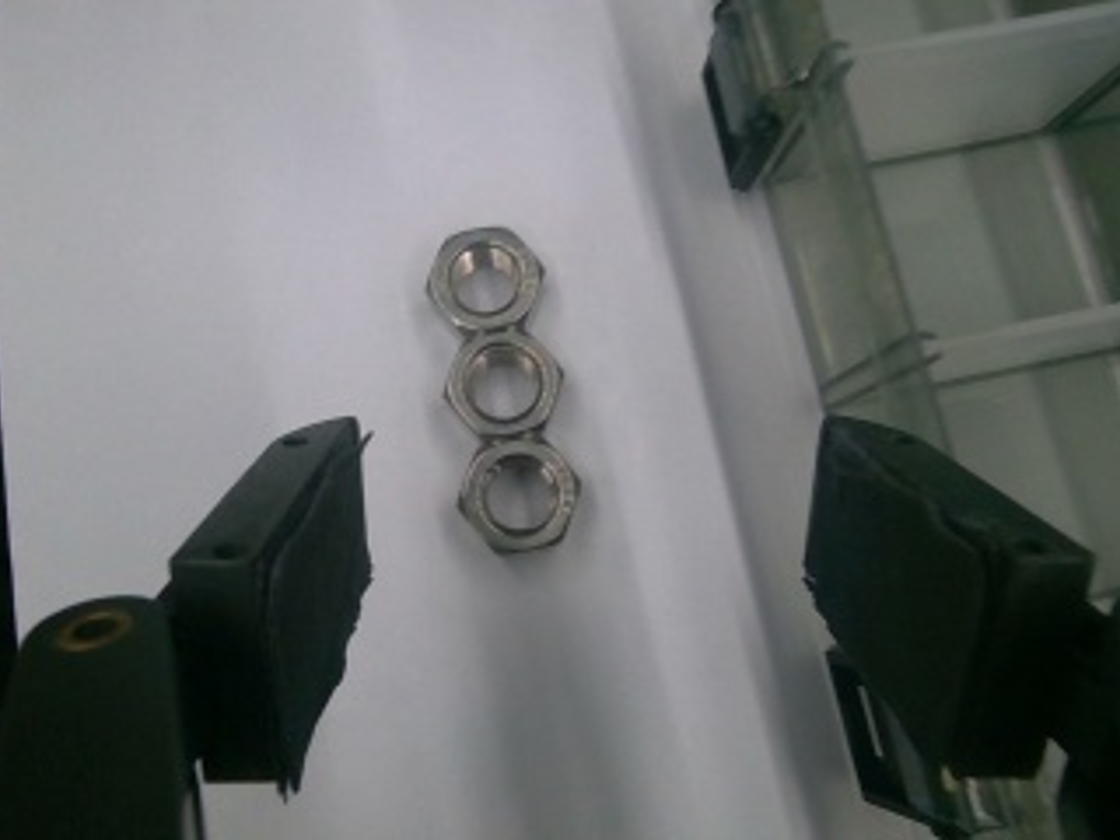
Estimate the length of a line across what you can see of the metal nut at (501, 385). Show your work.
Real size ≈ 2.1 cm
Edges: (446, 385), (558, 385)
Size in pixels = 558 − 446 = 112 px
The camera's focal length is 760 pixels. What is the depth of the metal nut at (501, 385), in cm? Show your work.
Depth = focal length × real size ÷ size in pixels = 760 × 2.1 ÷ 112 = 14.2 cm
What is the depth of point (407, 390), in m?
0.157
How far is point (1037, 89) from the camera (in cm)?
14.1
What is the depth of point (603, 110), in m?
0.166
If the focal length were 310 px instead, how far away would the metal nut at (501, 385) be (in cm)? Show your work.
Depth = focal length × real size ÷ size in pixels = 310 × 2.1 ÷ 112 = 5.8 cm
